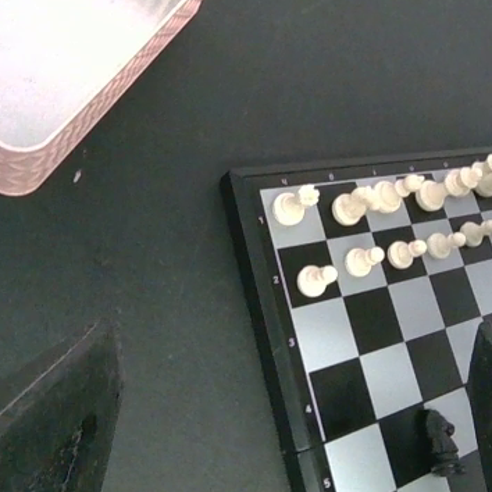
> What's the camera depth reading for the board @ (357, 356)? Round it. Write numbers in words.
Twenty-eight centimetres.
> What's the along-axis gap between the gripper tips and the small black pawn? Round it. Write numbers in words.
Eleven centimetres.
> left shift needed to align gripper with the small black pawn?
No.
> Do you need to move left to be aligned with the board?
No.
